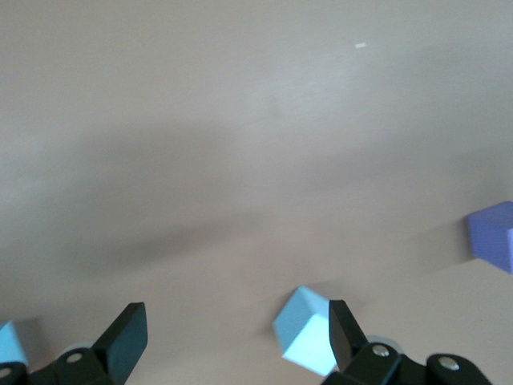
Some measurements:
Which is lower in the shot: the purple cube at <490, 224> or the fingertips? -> The fingertips
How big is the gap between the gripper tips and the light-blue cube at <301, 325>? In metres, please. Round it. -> 0.20
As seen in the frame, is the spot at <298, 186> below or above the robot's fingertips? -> Above
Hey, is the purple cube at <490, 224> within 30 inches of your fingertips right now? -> Yes
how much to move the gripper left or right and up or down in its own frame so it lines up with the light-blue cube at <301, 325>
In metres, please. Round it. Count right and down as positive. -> [0.06, 0.10]
